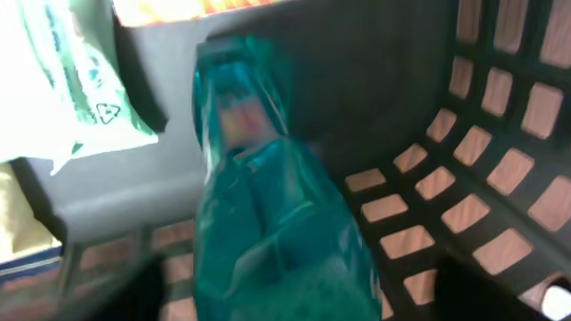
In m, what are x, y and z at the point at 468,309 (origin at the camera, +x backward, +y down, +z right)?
(-0.078, 0.034, 0.042)

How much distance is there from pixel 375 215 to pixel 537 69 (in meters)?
0.095

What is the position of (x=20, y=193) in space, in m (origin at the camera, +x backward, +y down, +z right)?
(-0.168, 0.016, -0.127)

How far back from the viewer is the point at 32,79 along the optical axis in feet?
0.418

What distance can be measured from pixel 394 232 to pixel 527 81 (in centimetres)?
8.8

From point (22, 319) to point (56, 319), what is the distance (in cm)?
13.0

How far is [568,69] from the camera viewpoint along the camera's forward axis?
12.1cm

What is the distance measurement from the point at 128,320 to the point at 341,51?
0.485ft

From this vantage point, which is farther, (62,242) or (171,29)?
(62,242)

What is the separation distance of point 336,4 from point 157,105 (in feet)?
0.326

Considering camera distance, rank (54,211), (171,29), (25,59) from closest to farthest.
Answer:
(25,59), (171,29), (54,211)

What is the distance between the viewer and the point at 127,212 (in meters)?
0.190

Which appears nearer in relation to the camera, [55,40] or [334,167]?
[55,40]

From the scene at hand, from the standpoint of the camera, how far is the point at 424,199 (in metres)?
0.174

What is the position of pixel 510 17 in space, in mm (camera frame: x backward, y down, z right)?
(-138, -60, 94)

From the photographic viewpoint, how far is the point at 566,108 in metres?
0.126

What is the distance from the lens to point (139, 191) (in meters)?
0.187

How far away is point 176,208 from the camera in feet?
0.637

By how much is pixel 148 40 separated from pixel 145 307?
0.112m

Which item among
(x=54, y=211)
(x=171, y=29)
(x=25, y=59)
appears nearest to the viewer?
(x=25, y=59)

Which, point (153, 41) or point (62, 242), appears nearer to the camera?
point (153, 41)

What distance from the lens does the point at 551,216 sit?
0.442 feet

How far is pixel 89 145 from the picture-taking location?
0.495 feet
